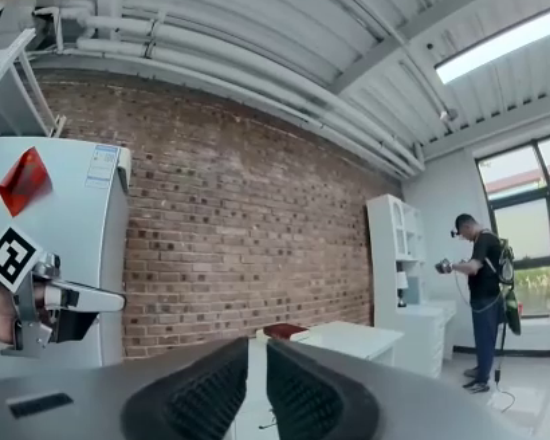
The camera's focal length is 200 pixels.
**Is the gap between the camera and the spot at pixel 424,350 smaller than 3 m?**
Yes

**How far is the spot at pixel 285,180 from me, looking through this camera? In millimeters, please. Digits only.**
1626

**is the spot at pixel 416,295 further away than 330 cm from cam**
No

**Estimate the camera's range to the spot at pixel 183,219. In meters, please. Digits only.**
1.115

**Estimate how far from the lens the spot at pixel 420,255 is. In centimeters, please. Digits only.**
226.9

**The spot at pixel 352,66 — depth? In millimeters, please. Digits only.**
1564

